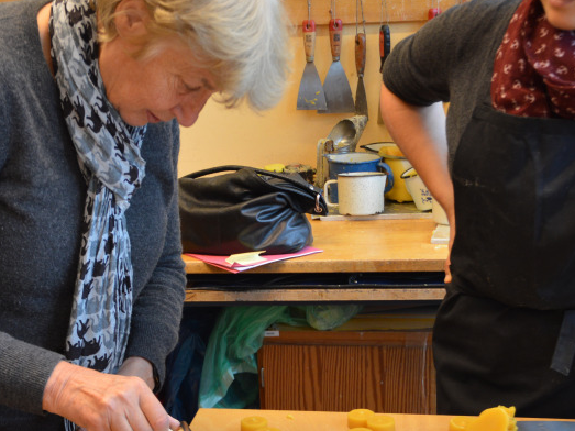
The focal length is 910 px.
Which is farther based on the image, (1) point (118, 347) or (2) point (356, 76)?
(2) point (356, 76)

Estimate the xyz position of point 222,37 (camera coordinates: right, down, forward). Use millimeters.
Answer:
(-78, -215, 1096)

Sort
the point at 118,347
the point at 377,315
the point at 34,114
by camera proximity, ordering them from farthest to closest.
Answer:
the point at 377,315 > the point at 118,347 > the point at 34,114

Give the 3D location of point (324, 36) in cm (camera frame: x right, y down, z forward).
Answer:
(11, -56, 285)

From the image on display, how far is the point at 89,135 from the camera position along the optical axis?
118cm

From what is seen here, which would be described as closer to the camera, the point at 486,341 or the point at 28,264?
the point at 28,264

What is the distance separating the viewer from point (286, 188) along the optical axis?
7.85ft

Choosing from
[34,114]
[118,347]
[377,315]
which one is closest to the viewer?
[34,114]

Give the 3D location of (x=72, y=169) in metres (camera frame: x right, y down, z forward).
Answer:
(-0.29, -0.06, 1.21)

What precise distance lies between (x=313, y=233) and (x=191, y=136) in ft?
1.95

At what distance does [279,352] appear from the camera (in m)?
2.49

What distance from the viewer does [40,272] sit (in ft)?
3.96

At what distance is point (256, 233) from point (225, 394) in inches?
21.0

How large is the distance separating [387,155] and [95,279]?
1.72m

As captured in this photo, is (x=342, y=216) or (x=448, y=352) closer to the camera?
(x=448, y=352)

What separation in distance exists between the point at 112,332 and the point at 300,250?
108 centimetres

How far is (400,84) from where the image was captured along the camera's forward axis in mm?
1731

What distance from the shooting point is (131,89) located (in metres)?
1.20

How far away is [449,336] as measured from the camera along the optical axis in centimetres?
158

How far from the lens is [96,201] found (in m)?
1.22

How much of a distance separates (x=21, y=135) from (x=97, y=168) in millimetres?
114

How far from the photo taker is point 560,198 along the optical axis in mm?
1413

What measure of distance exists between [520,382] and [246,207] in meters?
1.02
